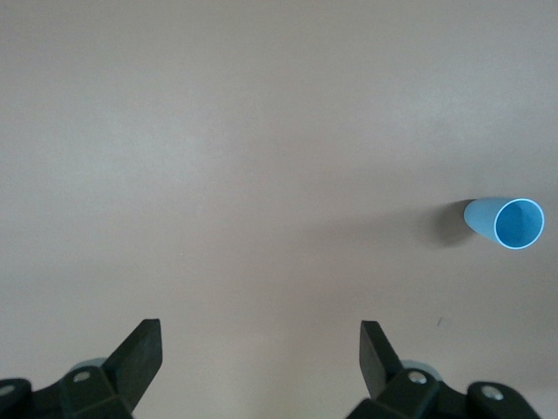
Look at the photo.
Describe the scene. A light blue cup sits on a plain, pale surface toward the right, casting a soft shadow to its left. Two black gripper fingers reach in from the bottom of the photo. The rest of the surface is mostly empty.
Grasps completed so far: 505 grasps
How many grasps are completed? 505 grasps have been completed so far.
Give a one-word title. Cup
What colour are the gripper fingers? The gripper fingers are black.
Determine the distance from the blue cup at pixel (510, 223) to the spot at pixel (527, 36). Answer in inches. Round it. Roughly 12 in.
